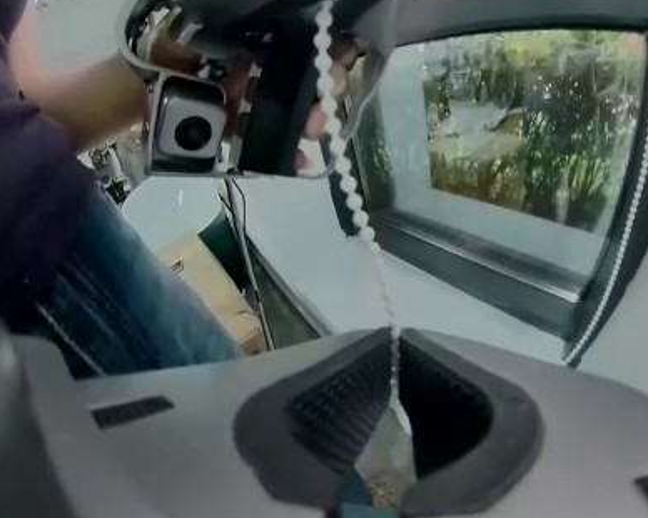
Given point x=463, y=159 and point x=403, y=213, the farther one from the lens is point x=403, y=213.
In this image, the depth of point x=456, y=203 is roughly 67.9 cm.
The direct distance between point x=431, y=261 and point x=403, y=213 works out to 27.1 cm.
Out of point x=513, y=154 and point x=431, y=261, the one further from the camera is point x=431, y=261.
